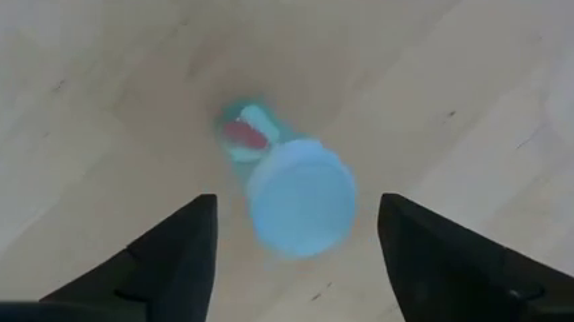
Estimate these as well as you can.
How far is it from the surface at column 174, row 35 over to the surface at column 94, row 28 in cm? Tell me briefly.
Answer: Around 2.4cm.
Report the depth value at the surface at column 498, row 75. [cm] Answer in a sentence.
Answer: I'd say 18.1cm.
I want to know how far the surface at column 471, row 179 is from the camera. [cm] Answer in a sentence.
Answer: It's 19.7cm away.
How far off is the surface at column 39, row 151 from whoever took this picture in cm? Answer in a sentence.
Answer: The camera is 13.5cm from the surface at column 39, row 151.
